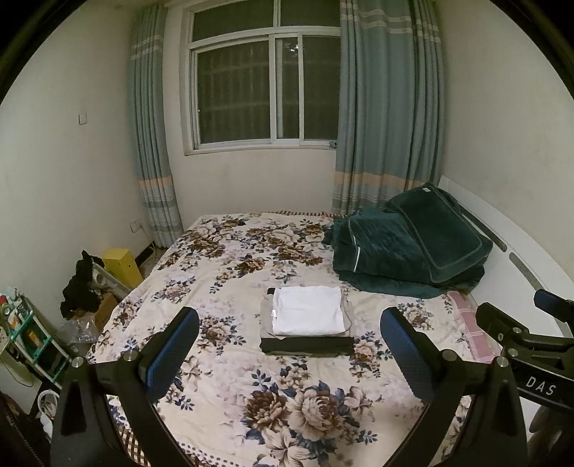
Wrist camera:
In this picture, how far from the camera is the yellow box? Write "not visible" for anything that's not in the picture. around 1.48m
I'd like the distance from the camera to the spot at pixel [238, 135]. around 1.70m
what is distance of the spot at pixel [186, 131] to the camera around 1.62m
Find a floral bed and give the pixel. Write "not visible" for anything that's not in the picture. [251, 273]
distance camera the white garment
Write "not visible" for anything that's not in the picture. around 0.69m
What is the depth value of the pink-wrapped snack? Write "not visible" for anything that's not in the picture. not visible
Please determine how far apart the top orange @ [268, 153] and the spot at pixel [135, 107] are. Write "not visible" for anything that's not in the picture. not visible
